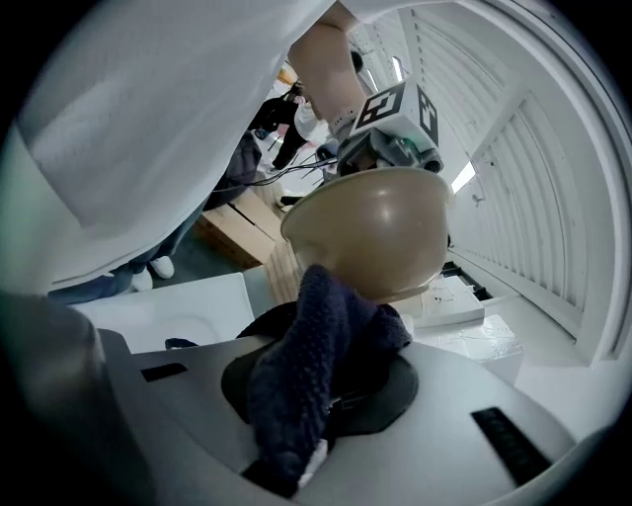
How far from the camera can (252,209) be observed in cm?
100.3

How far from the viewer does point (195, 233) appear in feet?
2.517

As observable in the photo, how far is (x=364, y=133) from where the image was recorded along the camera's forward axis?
4.17 inches

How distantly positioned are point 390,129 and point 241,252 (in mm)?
984

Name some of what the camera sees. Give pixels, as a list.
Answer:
- dark blue cloth [311,371]

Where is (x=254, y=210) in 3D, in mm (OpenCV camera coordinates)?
(-499, -293, 1013)

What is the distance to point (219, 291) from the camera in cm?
25.7

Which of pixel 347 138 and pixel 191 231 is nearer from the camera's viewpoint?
pixel 347 138

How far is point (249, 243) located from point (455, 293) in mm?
1712

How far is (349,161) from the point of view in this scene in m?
0.138

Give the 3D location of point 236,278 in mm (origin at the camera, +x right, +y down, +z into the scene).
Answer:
(-184, 58, 291)

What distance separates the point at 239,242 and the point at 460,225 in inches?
160.50

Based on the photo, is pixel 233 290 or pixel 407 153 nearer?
pixel 407 153

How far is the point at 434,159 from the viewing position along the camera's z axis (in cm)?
11.2

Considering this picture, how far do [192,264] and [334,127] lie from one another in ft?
3.261

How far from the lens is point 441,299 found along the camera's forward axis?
1050 mm

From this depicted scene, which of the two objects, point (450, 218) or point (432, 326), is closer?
point (432, 326)

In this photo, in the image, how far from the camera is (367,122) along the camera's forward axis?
106 mm
